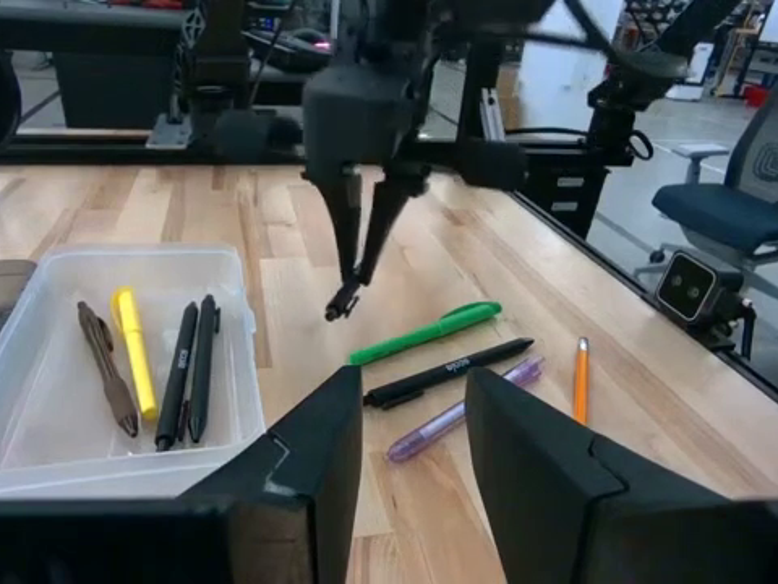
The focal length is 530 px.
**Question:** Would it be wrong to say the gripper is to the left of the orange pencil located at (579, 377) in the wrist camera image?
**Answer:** no

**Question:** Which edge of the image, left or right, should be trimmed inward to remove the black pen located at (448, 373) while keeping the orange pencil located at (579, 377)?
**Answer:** left

